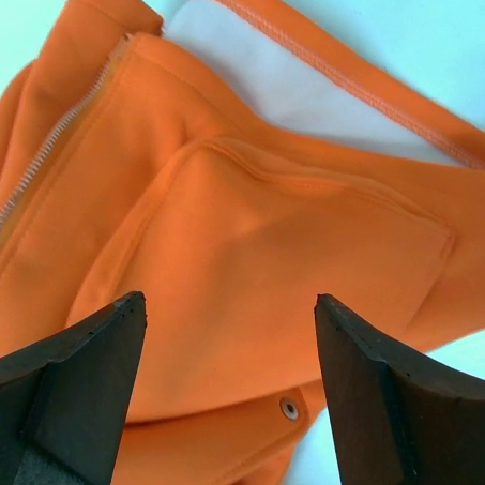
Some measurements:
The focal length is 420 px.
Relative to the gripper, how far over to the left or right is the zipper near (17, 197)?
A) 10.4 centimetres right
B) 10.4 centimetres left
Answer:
B) 10.4 centimetres left
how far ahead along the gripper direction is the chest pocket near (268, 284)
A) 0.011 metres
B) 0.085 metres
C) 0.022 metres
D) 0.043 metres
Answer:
D) 0.043 metres
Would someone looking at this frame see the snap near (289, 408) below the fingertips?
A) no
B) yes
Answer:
B) yes
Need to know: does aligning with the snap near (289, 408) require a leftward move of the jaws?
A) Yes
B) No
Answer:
B) No
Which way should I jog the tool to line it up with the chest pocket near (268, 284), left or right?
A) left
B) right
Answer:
B) right
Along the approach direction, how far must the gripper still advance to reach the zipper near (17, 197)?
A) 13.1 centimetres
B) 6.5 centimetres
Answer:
B) 6.5 centimetres
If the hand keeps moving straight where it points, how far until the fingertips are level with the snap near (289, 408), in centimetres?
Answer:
1.1 centimetres.
